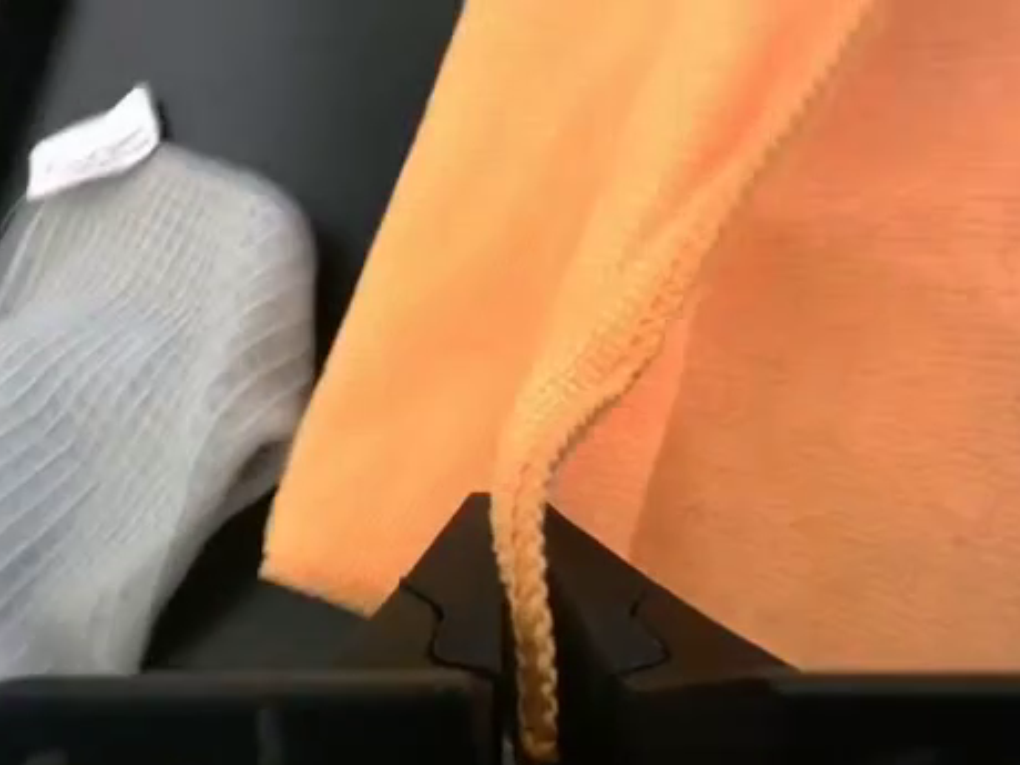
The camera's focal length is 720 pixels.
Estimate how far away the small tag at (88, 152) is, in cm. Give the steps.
Actual size ≈ 5.3 cm
Endpoints: (26, 187), (156, 115)
Apparent size = √((156 − 26)² + (187 − 115)²) = 149 px
Distance = focal length × actual size / apparent size = 720 × 5.3 / 149 = 25.6 cm
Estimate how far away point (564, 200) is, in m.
0.149
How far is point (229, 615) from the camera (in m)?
0.181
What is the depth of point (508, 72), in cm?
16.2
